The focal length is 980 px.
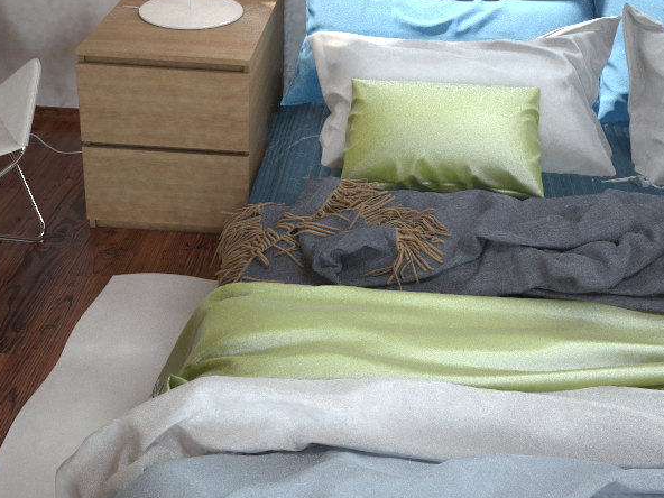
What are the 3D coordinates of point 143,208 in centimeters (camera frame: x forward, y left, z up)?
(264, 49, 11)

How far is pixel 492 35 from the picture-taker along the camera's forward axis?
2.61 m

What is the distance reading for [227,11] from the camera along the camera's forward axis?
265 centimetres

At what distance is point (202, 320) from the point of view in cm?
184

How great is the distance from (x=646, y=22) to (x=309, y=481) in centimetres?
158

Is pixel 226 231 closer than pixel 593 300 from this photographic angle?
No

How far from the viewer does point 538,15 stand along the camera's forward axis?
2.64m

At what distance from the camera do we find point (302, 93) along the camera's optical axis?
2.67m

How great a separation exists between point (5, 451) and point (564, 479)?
108 cm

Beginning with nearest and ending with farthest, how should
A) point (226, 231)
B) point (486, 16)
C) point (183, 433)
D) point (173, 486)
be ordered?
point (173, 486) < point (183, 433) < point (226, 231) < point (486, 16)

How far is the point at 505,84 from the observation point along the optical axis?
7.82 ft

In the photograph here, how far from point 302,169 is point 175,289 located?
414 mm

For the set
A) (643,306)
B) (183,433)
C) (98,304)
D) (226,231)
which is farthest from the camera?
(98,304)

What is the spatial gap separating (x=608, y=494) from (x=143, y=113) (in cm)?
151

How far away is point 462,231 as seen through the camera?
1.98 m

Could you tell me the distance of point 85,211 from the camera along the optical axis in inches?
109

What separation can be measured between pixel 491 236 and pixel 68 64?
178 cm

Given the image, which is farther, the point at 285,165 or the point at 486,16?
the point at 486,16

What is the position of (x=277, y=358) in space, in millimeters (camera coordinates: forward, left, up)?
(1638, 84, -169)

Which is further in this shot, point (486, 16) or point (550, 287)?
point (486, 16)

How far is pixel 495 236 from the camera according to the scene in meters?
1.88

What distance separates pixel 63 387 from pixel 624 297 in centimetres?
115

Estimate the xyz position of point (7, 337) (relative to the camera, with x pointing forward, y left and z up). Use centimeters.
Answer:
(232, 72, -18)
